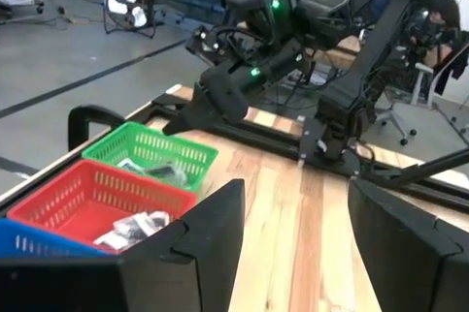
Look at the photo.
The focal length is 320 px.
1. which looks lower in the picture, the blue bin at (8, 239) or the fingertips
In the picture, the blue bin at (8, 239) appears lower than the fingertips.
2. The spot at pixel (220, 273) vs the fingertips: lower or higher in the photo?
The spot at pixel (220, 273) is lower in the photo.
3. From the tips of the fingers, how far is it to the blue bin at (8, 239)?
My estimate: 0.326 m.
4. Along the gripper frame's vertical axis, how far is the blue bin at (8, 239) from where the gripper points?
You'd move 0.134 m down.
